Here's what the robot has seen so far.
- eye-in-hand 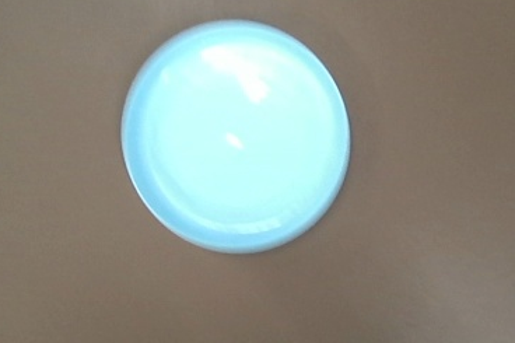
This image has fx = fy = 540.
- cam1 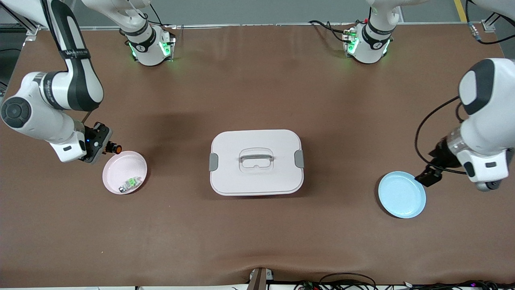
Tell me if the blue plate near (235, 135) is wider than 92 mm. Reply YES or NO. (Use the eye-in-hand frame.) YES
